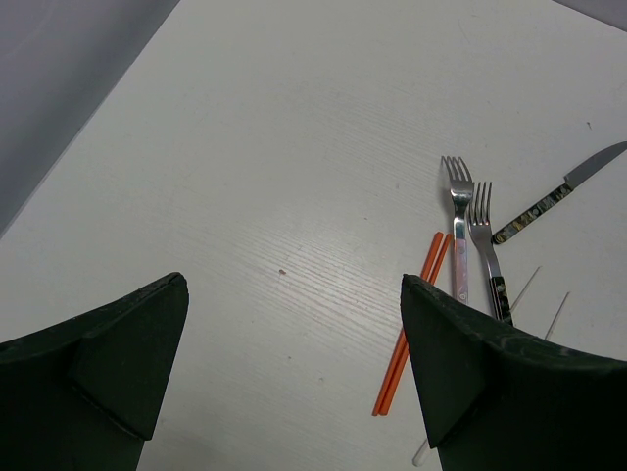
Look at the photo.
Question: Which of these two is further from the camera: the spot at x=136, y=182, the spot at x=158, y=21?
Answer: The farther one is the spot at x=158, y=21.

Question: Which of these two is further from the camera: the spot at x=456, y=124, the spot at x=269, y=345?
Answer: The farther one is the spot at x=456, y=124.

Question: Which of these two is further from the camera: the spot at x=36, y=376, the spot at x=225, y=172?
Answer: The farther one is the spot at x=225, y=172.

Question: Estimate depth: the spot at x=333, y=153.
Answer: Maybe 411 millimeters.

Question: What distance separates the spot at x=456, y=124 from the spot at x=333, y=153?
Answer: I'd say 148 millimeters.

